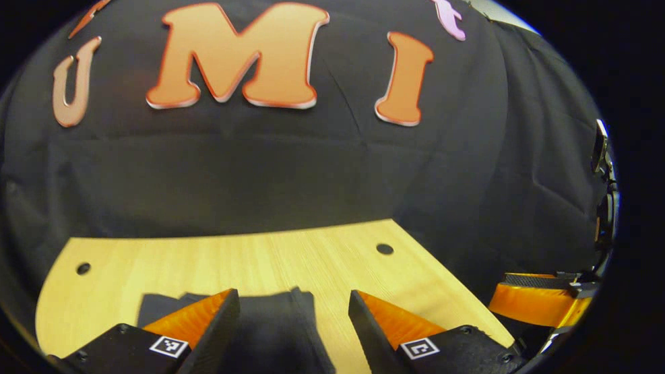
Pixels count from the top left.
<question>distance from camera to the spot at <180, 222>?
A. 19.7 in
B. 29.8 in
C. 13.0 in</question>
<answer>A.</answer>
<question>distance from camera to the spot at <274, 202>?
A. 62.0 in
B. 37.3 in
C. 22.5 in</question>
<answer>C.</answer>
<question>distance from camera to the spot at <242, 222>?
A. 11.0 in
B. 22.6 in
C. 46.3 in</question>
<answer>B.</answer>
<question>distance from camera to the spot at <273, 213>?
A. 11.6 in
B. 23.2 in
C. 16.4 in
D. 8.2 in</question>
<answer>B.</answer>
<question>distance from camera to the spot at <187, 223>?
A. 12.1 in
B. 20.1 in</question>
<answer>B.</answer>
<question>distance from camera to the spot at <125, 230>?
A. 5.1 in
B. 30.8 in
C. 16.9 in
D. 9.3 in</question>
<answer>C.</answer>
